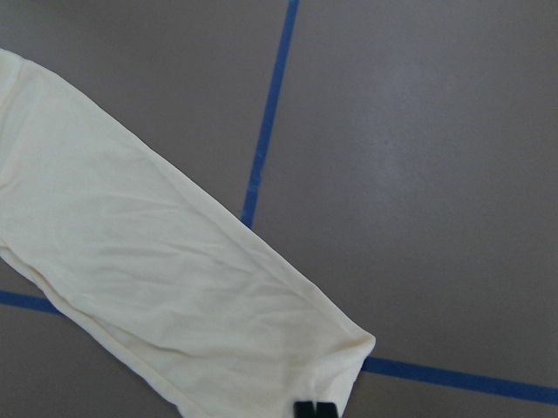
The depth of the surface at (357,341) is 27.3 cm.
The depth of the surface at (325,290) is 29.1 cm.
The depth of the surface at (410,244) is 29.5 cm.
